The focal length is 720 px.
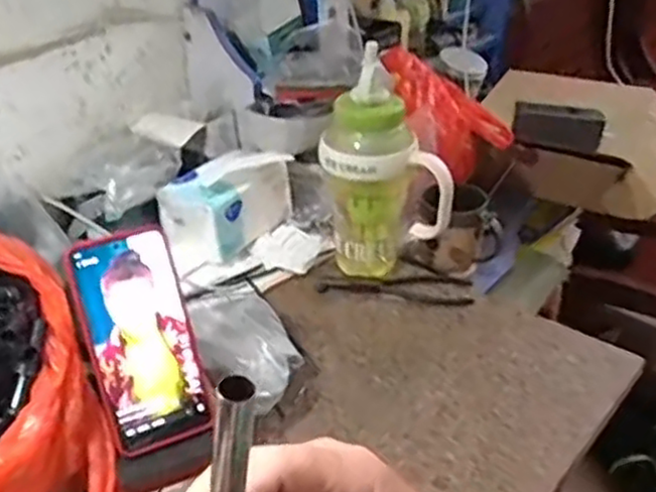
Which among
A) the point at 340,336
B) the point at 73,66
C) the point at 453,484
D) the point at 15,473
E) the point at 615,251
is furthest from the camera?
the point at 615,251

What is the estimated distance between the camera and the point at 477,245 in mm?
920

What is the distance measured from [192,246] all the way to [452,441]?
374mm

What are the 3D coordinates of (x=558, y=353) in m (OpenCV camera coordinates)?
(0.236, 0.110, 0.739)

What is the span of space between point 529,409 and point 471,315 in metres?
0.15

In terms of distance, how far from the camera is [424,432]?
2.117 ft

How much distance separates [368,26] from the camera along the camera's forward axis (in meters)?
1.10

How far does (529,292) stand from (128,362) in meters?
0.82

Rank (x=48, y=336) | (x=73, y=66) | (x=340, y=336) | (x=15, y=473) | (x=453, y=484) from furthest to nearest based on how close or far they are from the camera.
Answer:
(x=73, y=66)
(x=340, y=336)
(x=453, y=484)
(x=48, y=336)
(x=15, y=473)

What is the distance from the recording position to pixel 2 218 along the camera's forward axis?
0.71 metres

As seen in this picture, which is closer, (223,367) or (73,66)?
(223,367)

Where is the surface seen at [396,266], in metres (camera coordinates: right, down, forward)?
(0.084, 0.025, 0.878)

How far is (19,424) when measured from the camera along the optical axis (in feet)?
1.59

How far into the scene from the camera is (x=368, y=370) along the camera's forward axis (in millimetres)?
718

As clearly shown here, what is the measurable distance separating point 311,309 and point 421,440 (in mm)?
218

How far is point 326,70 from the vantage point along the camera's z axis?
3.243ft

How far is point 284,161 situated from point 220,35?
213mm

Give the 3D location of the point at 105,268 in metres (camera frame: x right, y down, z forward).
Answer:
(-0.167, 0.017, 0.533)

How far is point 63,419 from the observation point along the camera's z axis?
514 millimetres

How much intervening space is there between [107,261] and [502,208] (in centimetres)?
83.2

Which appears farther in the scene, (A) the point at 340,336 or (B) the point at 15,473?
(A) the point at 340,336

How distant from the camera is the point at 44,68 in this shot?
0.84 m
